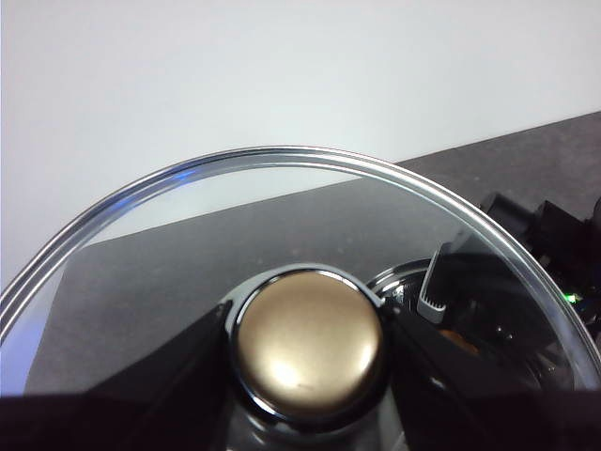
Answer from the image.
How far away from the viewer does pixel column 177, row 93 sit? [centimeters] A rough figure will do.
about 73 cm
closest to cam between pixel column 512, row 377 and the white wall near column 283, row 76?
pixel column 512, row 377
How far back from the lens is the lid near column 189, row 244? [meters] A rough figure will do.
about 0.82 m
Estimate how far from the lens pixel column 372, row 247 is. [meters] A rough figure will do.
about 0.75 m
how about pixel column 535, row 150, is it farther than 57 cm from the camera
yes
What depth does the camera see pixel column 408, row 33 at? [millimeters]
about 768 mm
